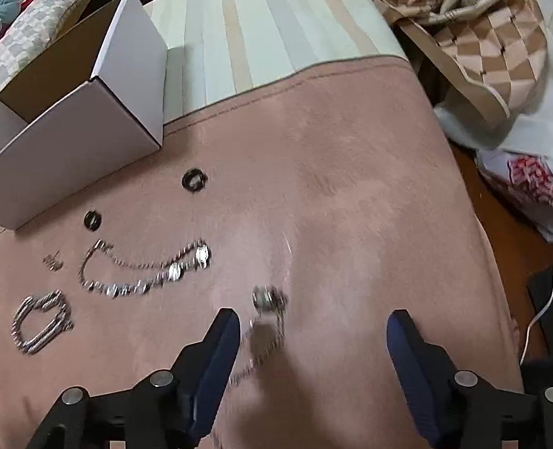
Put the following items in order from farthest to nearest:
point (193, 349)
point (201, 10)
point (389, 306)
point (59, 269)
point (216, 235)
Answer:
1. point (201, 10)
2. point (59, 269)
3. point (216, 235)
4. point (389, 306)
5. point (193, 349)

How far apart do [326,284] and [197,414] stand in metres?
0.08

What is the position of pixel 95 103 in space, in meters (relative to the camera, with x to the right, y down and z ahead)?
(-0.096, -0.063, 0.139)

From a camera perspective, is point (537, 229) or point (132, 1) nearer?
point (132, 1)

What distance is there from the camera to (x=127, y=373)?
0.14 m

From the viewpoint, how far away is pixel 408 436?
102mm

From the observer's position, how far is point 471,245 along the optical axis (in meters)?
0.12

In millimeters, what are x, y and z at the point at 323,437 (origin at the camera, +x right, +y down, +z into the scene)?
(17, 89, 111)

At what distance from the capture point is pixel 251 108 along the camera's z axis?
0.592ft

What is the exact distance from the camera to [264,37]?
8.05 inches

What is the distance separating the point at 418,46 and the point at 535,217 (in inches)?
14.45

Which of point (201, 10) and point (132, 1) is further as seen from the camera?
point (201, 10)

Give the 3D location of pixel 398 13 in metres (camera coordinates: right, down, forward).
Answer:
(0.197, -0.368, 0.433)

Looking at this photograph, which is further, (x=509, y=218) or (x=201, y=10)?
(x=509, y=218)

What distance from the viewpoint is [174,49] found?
230mm

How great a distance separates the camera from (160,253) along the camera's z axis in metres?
0.16

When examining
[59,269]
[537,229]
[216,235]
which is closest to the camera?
[216,235]

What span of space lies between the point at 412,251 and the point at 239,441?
4.53 inches

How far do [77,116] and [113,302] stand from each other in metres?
0.10

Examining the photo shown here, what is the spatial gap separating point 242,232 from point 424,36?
1.667 ft

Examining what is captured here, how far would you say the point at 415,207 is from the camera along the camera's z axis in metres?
0.14

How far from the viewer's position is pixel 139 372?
0.14 m

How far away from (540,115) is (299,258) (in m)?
0.55
